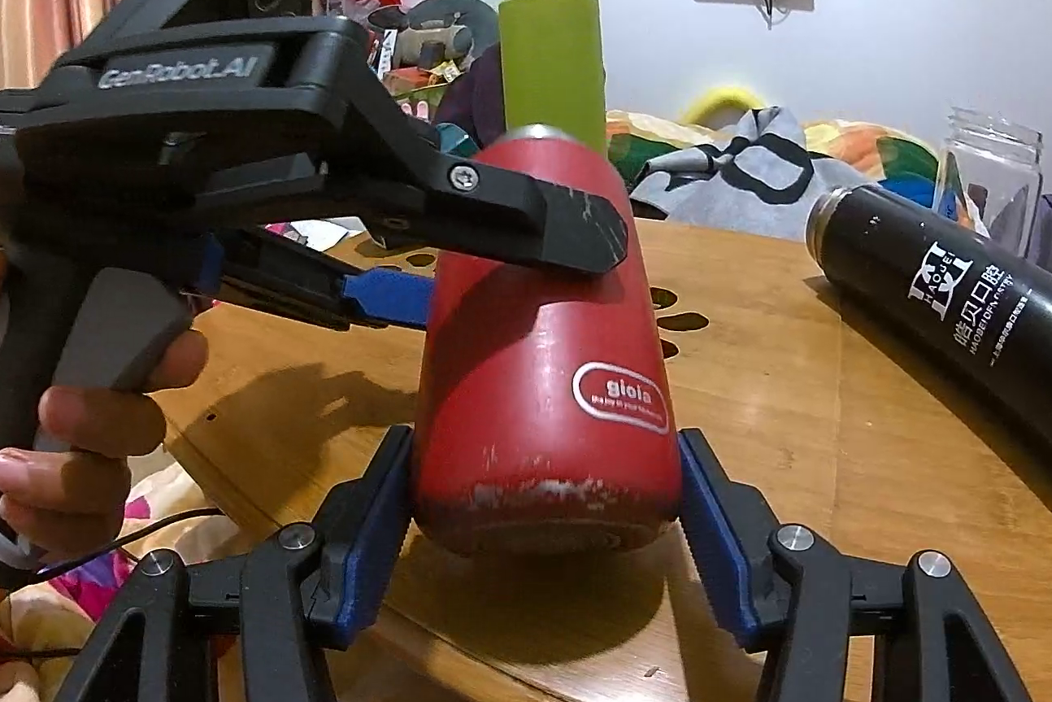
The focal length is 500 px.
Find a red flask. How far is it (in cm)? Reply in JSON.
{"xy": [544, 415], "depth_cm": 8.8}
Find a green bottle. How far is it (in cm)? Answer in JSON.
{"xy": [549, 19], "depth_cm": 25.1}
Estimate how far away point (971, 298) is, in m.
0.144
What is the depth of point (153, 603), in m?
0.050
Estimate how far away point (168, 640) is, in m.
0.045
